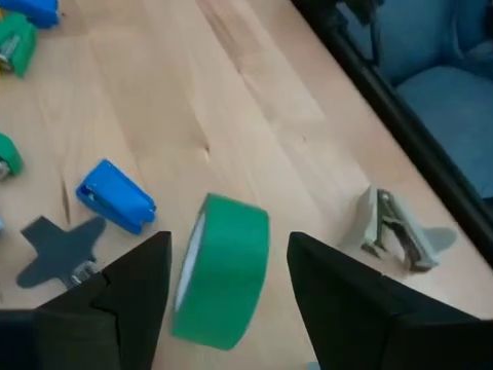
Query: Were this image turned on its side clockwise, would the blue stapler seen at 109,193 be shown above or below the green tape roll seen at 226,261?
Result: above
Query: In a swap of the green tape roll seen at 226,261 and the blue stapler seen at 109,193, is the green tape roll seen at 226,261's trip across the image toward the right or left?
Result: left
